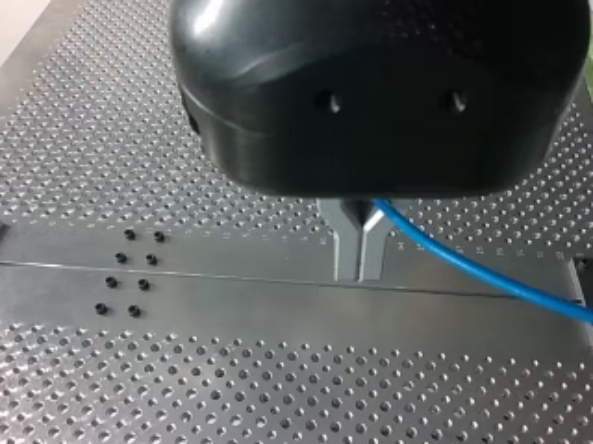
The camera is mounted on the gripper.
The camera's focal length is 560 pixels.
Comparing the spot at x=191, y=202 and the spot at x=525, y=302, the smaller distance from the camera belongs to the spot at x=525, y=302.
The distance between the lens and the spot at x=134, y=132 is 27 inches.
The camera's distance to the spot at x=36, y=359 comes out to 19 inches.
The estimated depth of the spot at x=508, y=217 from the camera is 23 inches.
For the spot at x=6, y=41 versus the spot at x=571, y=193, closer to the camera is the spot at x=571, y=193.
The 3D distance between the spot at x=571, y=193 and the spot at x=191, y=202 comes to 17 inches.
